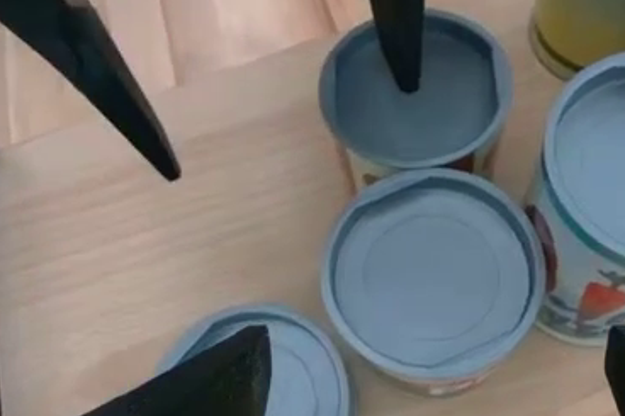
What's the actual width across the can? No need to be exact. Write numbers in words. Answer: sixty-three millimetres
